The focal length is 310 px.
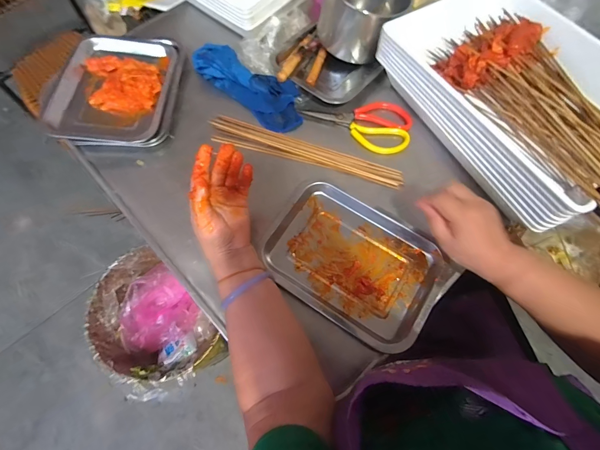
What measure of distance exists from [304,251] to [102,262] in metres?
0.915

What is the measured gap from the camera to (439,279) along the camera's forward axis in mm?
447

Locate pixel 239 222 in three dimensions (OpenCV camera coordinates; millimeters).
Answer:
(-84, -4, 432)

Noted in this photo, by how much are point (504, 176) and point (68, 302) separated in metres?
1.242

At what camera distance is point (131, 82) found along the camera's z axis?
55.5 cm

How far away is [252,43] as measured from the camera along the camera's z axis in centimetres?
58.4

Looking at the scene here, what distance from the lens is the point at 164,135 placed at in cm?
56.0

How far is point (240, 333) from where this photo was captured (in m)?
0.375

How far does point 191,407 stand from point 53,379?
0.431m

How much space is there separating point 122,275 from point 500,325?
78.6cm

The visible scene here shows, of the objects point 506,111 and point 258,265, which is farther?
point 506,111

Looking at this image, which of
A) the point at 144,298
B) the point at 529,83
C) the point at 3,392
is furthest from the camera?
the point at 3,392

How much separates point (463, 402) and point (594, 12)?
104.1 centimetres

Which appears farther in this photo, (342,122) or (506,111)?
(342,122)

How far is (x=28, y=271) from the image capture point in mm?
1058

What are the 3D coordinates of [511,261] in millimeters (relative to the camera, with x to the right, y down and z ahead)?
(248, 43, 364)

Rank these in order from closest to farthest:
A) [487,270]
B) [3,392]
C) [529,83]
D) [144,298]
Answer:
1. [487,270]
2. [529,83]
3. [144,298]
4. [3,392]

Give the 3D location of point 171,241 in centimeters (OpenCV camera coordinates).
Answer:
(-20.3, 2.6, 49.0)

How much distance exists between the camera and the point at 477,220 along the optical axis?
0.368 metres

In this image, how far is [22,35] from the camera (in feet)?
5.040

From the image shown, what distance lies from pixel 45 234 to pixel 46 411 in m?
0.568

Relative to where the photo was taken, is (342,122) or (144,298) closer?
(342,122)

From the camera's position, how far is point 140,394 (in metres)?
0.706
